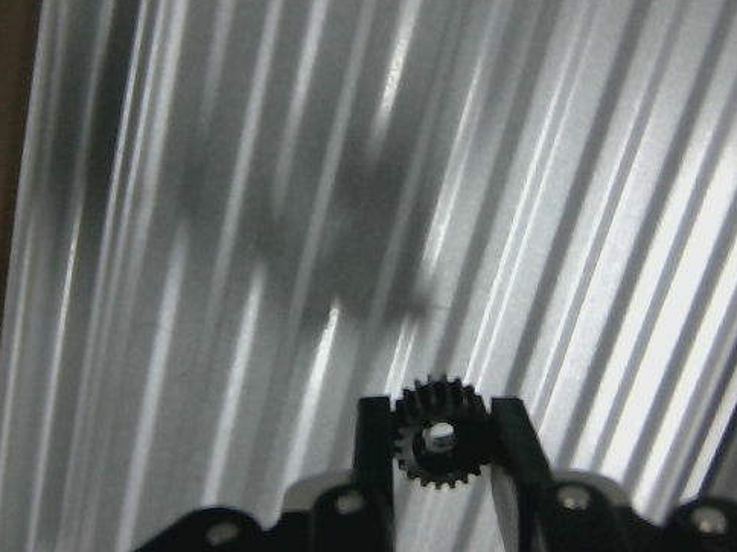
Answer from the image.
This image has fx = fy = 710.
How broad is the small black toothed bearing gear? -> 0.02 m.
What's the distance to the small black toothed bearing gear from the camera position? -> 0.14 m.
